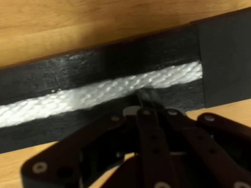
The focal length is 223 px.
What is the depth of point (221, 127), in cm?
11.2
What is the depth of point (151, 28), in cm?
20.8
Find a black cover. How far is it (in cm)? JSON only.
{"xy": [233, 57], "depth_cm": 16.6}
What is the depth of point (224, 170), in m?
0.075
